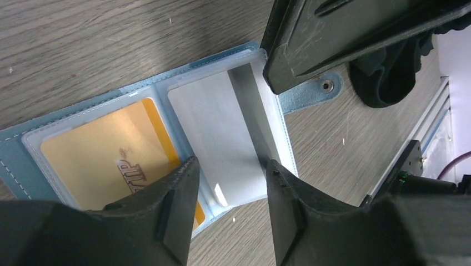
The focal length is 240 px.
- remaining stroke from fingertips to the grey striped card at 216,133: 14 mm
